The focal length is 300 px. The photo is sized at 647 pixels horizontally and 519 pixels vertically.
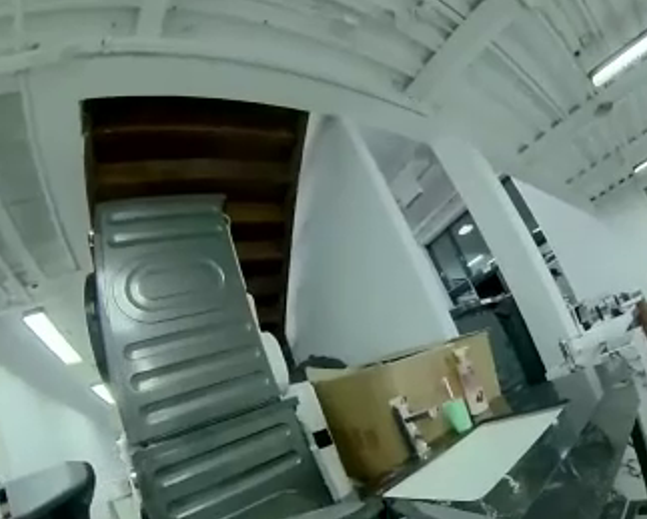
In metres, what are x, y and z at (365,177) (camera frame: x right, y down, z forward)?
(0.229, -0.476, 1.775)

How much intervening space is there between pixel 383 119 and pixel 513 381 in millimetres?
1922

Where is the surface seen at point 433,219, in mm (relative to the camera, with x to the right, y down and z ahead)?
(2432, -983, 6681)

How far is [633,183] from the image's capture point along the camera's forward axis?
388.3cm

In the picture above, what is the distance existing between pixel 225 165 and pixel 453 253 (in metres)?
6.088

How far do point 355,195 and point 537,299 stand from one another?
133.0cm

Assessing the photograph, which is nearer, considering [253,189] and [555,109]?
[253,189]

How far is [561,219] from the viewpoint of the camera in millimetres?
5081

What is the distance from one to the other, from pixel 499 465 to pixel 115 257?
3.981 feet

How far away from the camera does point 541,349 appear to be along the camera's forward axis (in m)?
1.572

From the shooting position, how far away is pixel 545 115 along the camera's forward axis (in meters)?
2.681

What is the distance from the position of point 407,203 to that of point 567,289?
3910mm

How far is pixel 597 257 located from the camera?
4422mm

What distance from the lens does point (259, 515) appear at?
0.671 metres

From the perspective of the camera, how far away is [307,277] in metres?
2.415

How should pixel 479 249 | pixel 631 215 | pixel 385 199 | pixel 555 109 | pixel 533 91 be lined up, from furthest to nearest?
1. pixel 479 249
2. pixel 631 215
3. pixel 555 109
4. pixel 533 91
5. pixel 385 199

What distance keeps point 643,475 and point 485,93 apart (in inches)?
113.80

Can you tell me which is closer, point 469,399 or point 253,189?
point 469,399

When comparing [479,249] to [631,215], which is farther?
[479,249]

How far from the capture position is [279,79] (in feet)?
5.396

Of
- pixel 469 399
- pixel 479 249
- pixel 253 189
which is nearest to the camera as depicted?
pixel 469 399

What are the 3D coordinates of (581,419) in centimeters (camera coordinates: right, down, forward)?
(46.1, 26.3, 36.1)

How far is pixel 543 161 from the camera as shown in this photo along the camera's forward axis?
3.389m
